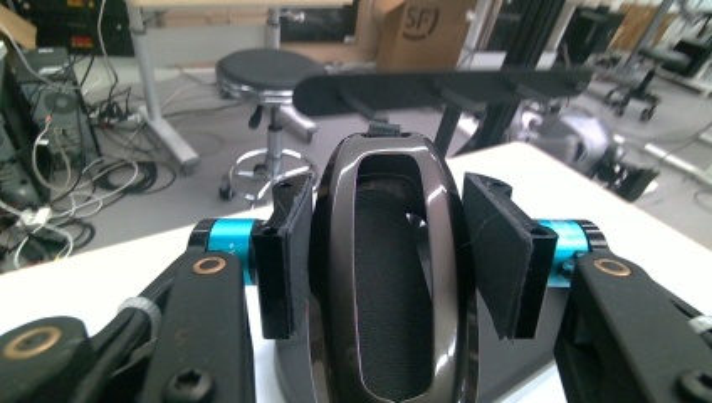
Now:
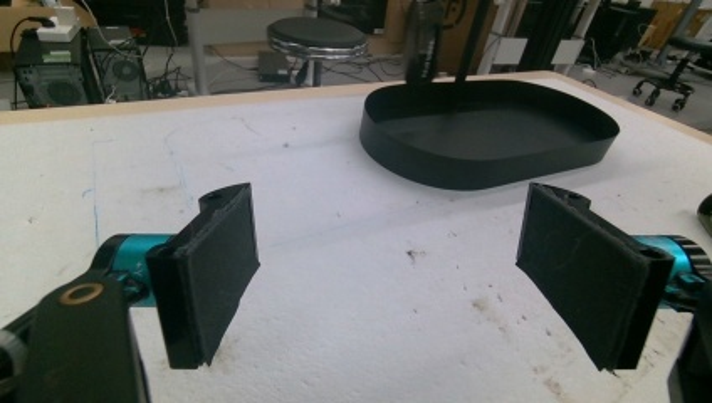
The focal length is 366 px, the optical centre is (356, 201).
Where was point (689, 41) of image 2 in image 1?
[656, 52]
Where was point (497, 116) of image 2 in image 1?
hidden
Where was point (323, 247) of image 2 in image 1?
out of view
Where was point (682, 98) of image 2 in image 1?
[649, 108]
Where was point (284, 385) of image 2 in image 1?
out of view
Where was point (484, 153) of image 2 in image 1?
hidden
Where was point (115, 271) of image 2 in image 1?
on the gripper
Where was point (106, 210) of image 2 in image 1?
out of view
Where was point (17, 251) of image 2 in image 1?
out of view
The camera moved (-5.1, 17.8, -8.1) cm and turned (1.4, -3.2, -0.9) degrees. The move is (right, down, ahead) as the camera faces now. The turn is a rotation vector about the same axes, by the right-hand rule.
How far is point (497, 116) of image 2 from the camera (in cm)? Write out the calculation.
In image 1: hidden, so can't triangulate
Estimated depth ≈ 44.6 cm
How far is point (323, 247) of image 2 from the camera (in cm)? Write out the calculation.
In image 1: out of view, so can't triangulate
Estimated depth ≈ 23.2 cm
